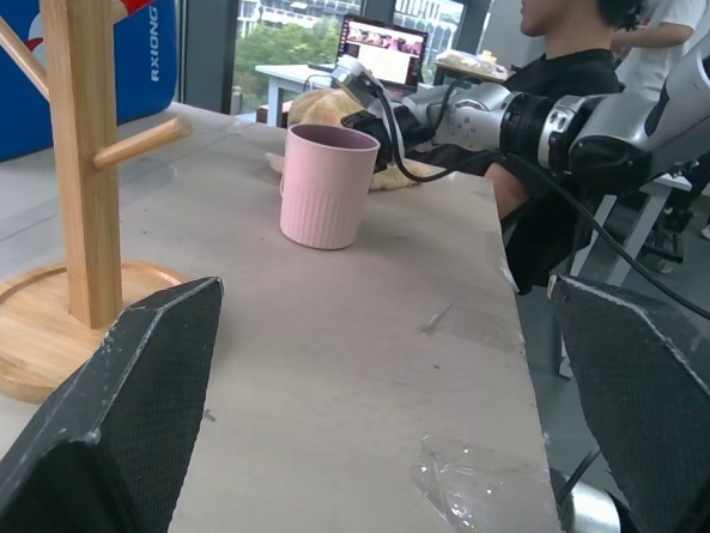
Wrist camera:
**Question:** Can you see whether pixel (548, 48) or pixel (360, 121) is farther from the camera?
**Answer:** Pixel (548, 48) sits farther back.

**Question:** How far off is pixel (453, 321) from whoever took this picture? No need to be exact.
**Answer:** Estimated at 361 millimeters.

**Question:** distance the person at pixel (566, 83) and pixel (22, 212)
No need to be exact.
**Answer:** It comes to 871 millimeters.

